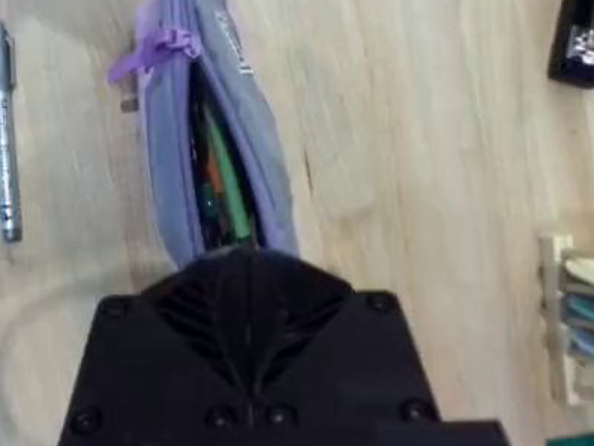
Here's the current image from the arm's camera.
Query: The silvery pen at 3,129 to the spot at pixel 425,125, how far?
Result: 294 mm.
Query: Distance of the silvery pen at 3,129 from the lens?
Result: 337 mm.
Query: Work out how far the spot at pixel 197,119 is from the spot at pixel 402,84.
Result: 176 mm.
